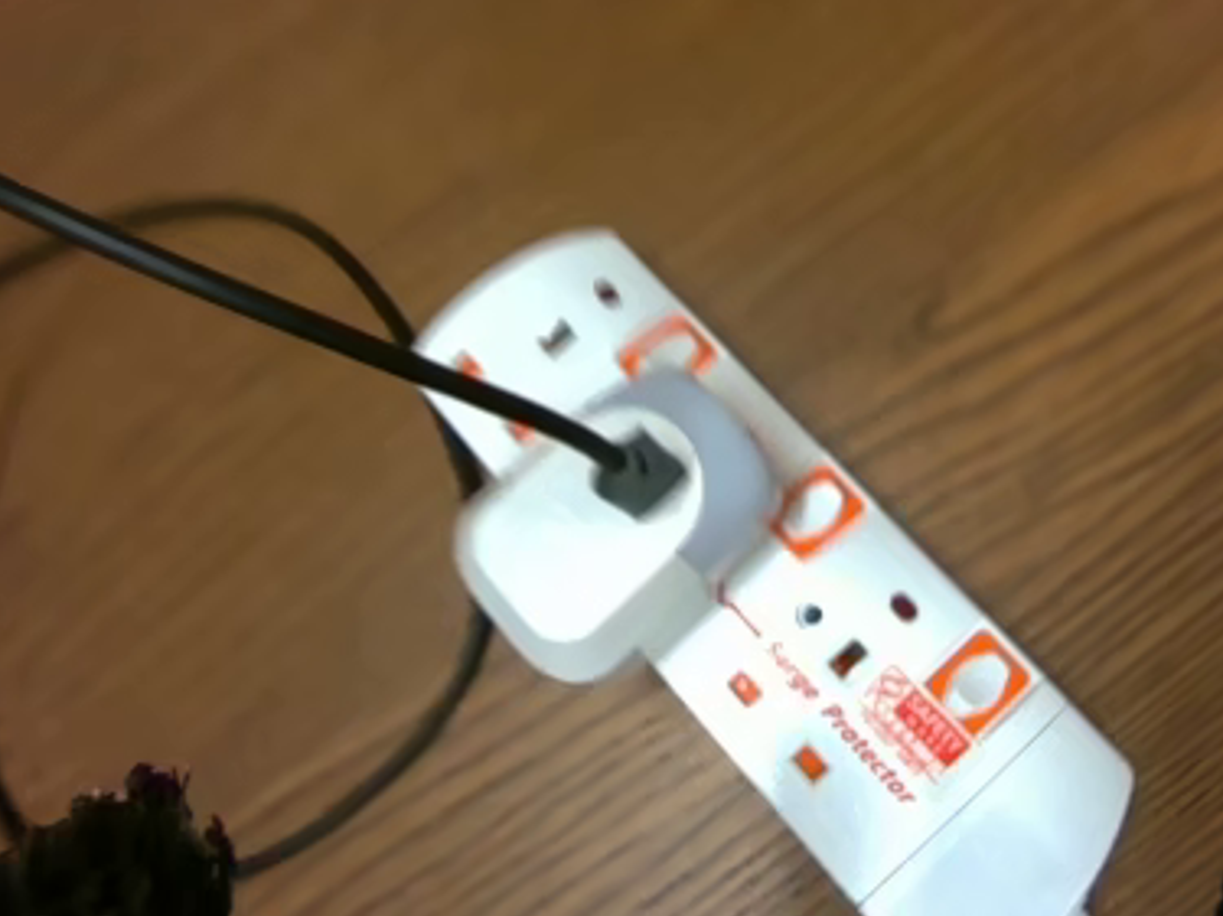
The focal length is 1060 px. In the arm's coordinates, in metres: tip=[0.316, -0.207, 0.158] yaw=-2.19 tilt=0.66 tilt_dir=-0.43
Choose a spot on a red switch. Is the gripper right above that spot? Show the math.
Red switch: at (820, 510)
Where the gripper would land: (838, 751)
Error right in the image ≈ -0.004 m
Error up in the image ≈ 0.055 m
Image right, in the arm's axes = (cos(yaw), sin(yaw)) = (cos(-2.19), sin(-2.19)) = (-0.580, -0.814)
Image up, in the arm's axes = (-sin(yaw), cos(yaw)) = (0.814, -0.580)
Move = error right × image right + error up × image up = -0.004 × (-0.580, -0.814) + 0.055 × (0.814, -0.580) = (0.047, -0.029) m
Target = tip + move = (0.316, -0.207) + (0.047, -0.029) = (0.363, -0.236) m
Distance to move = √(0.047² + (-0.029)²) = 0.055 m
Lined up (within 0.02 m)? 0.055 ≥ 0.02, so no
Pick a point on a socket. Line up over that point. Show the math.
Socket: at (921, 751)
Where the gripper would land: (838, 751)
Error right in the image ≈ 0.019 m
Error up in the image ≈ 0.000 m
Image right, in the arm's axes = (cos(yaw), sin(yaw)) = (cos(-2.19), sin(-2.19)) = (-0.580, -0.814)
Image up, in the arm's axes = (-sin(yaw), cos(yaw)) = (0.814, -0.580)
Move = error right × image right + error up × image up = 0.019 × (-0.580, -0.814) + 0.000 × (0.814, -0.580) = (-0.011, -0.015) m
Target = tip + move = (0.316, -0.207) + (-0.011, -0.015) = (0.305, -0.222) m
Distance to move = √((-0.011)² + (-0.015)²) = 0.019 m
Already lined up (within 0.02 m)? 0.019 < 0.02, so yes
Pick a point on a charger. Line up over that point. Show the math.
Charger: at (164, 262)
Where the gripper would land: (838, 751)
Error right in the image ≈ -0.090 m
Error up in the image ≈ 0.073 m
Image right, in the arm's axes = (cos(yaw), sin(yaw)) = (cos(-2.19), sin(-2.19)) = (-0.580, -0.814)
Image up, in the arm's axes = (-sin(yaw), cos(yaw)) = (0.814, -0.580)
Move = error right × image right + error up × image up = -0.090 × (-0.580, -0.814) + 0.073 × (0.814, -0.580) = (0.112, 0.031) m
Target = tip + move = (0.316, -0.207) + (0.112, 0.031) = (0.428, -0.176) m
Distance to move = √(0.112² + 0.031²) = 0.116 m
Already lined up (within 0.02 m)? 0.116 ≥ 0.02, so no
